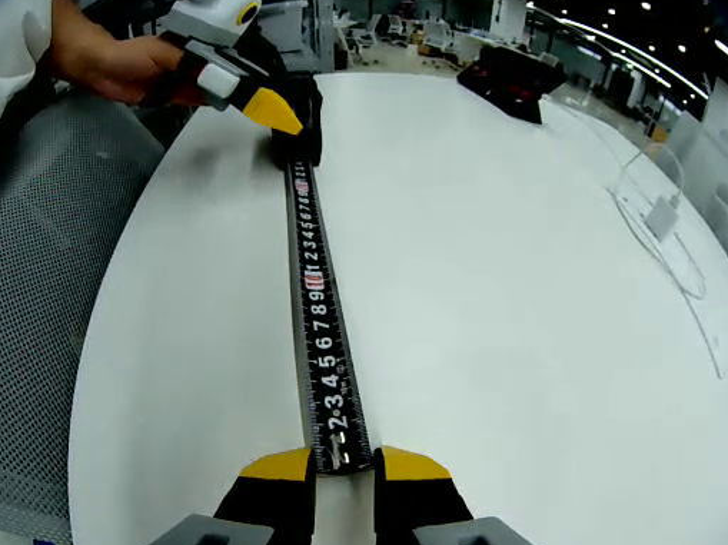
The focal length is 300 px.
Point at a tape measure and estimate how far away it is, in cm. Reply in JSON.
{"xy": [339, 442], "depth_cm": 11.1}
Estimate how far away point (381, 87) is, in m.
0.398
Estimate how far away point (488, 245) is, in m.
0.197
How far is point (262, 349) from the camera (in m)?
0.154
